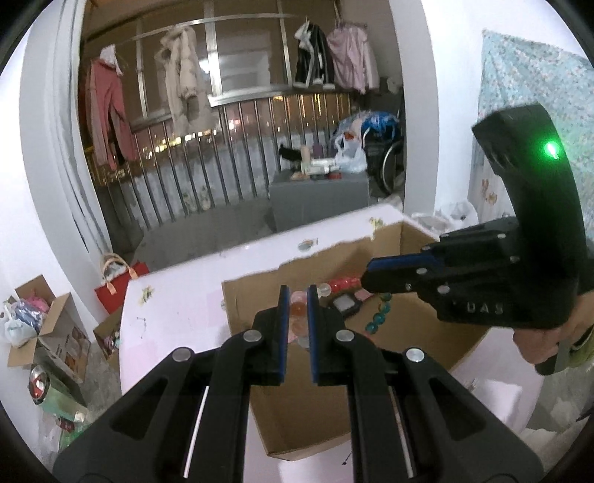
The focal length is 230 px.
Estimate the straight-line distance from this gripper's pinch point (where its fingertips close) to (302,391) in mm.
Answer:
197

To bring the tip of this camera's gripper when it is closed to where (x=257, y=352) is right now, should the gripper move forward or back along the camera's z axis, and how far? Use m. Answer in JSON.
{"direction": "back", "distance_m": 0.057}

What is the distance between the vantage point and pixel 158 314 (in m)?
0.383

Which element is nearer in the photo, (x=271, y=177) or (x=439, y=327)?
(x=439, y=327)

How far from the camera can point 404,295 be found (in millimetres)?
356

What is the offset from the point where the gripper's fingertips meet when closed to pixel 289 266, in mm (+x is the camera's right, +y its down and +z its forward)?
(-12, 5, 180)

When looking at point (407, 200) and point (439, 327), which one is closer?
point (439, 327)

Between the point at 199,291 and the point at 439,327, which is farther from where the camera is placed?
the point at 199,291

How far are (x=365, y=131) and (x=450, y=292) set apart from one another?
5.664 ft

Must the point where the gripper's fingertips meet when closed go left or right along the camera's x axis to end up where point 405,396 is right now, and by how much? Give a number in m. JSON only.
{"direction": "right", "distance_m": 0.033}

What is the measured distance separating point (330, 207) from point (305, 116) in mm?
1417

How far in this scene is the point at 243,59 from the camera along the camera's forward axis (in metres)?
1.753

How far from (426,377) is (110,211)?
2541 mm

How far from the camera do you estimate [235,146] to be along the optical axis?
2054 millimetres

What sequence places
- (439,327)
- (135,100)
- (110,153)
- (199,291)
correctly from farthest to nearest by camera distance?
(135,100), (110,153), (199,291), (439,327)

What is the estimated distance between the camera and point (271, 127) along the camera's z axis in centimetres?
208.4

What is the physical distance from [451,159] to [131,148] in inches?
95.56

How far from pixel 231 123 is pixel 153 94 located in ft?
2.977

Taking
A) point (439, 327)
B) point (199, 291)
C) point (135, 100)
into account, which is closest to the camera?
point (439, 327)

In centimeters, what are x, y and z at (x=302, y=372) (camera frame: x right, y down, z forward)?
(0.5, 18.1, 26.7)

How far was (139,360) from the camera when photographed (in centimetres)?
28.3

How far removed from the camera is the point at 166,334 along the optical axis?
33.7cm

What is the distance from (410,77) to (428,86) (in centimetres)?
15.9

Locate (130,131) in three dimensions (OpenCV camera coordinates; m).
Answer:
(-1.432, -0.903, 1.401)

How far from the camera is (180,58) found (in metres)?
1.015

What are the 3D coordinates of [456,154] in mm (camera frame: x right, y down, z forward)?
(1037, -547, 1160)

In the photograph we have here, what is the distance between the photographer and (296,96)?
1998 millimetres
